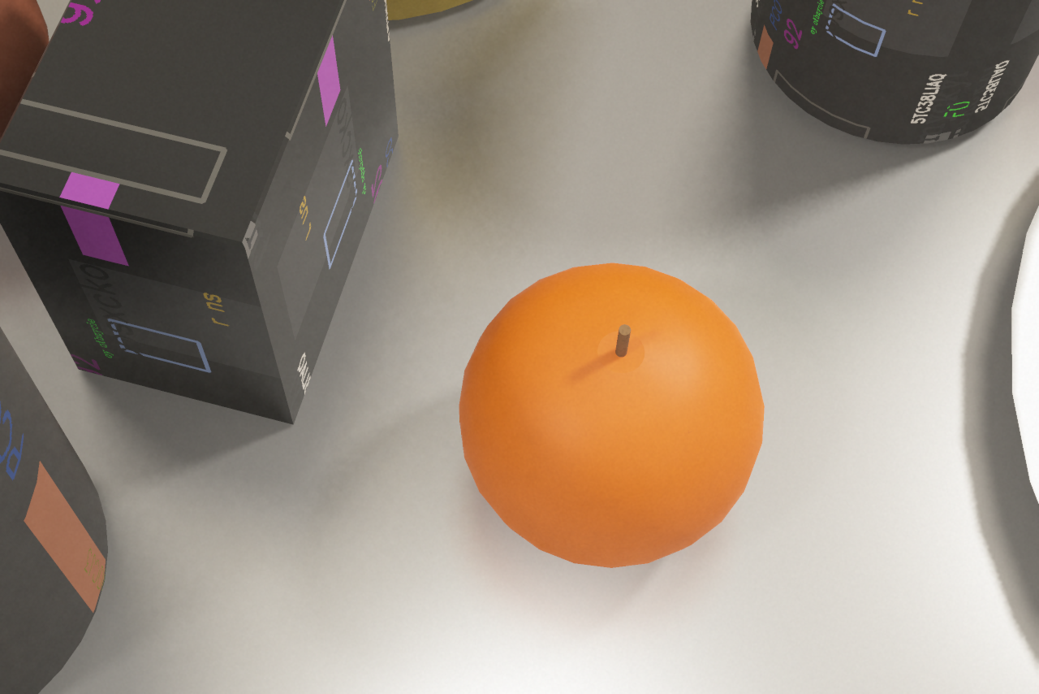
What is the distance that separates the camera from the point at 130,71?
1.087 feet

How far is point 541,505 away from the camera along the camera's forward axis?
33.6cm

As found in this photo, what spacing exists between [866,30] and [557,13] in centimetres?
9.8

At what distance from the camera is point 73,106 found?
0.327 meters

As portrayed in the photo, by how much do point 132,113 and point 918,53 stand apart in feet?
0.631

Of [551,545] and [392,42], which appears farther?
[392,42]

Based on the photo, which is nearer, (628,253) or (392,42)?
(628,253)

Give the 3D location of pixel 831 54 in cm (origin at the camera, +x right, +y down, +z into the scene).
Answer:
(8.0, -7.5, 40.5)

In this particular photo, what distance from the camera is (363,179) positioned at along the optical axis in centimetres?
40.1

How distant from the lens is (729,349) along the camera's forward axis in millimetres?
342

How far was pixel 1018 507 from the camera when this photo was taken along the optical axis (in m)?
0.386

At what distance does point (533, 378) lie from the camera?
333 mm

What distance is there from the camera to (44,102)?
1.075ft

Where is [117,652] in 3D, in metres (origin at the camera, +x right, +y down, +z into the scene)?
(-0.093, 0.071, 0.366)

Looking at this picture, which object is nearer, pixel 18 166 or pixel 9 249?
pixel 18 166

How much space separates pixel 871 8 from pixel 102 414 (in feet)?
0.703

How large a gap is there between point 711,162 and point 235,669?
7.24 inches

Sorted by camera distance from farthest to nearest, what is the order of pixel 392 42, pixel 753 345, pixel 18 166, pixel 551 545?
pixel 392 42 > pixel 753 345 > pixel 551 545 > pixel 18 166

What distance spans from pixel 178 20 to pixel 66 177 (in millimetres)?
44

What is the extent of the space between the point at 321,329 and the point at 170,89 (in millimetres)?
86

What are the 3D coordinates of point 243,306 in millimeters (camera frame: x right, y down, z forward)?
(-59, -9, 338)

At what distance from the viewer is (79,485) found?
34.8 cm

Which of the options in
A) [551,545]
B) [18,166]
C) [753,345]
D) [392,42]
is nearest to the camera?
[18,166]
